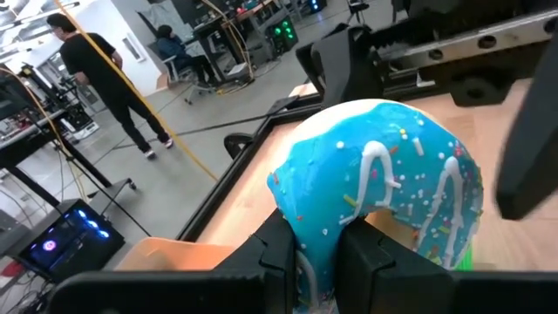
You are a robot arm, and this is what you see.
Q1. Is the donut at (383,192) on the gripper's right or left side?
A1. I'd say right.

